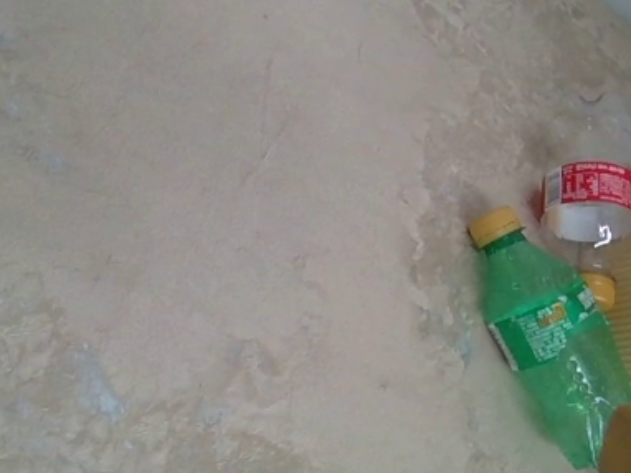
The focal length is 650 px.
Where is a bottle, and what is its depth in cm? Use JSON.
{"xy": [549, 328], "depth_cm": 36.9}
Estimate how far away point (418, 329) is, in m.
0.371
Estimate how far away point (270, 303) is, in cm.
32.0
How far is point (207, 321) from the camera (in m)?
0.299
